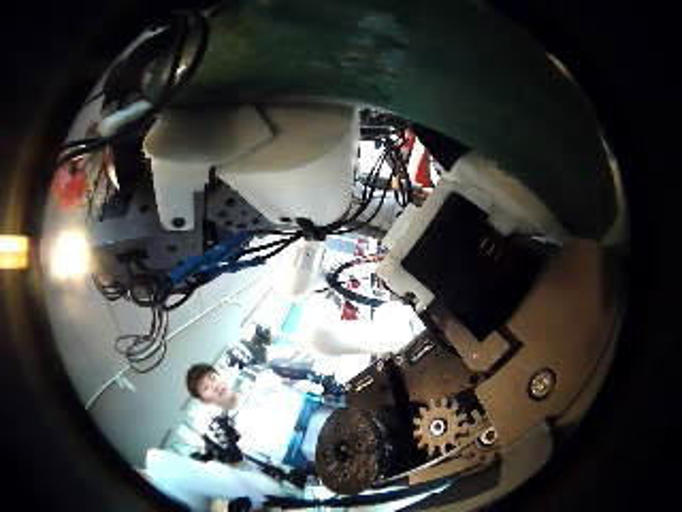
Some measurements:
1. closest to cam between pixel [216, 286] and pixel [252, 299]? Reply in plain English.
Between pixel [216, 286] and pixel [252, 299], the one closer to the camera is pixel [216, 286].
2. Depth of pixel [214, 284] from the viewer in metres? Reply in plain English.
In this image, the depth of pixel [214, 284] is roughly 1.94 meters.
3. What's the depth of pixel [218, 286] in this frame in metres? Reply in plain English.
From the viewpoint of this photo, pixel [218, 286] is 2.04 meters away.
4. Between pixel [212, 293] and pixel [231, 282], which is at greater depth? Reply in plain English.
Comparing pixel [212, 293] with pixel [231, 282], the object at greater depth is pixel [231, 282].
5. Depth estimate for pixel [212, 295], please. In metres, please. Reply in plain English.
Measured from the camera, pixel [212, 295] is 1.92 meters away.
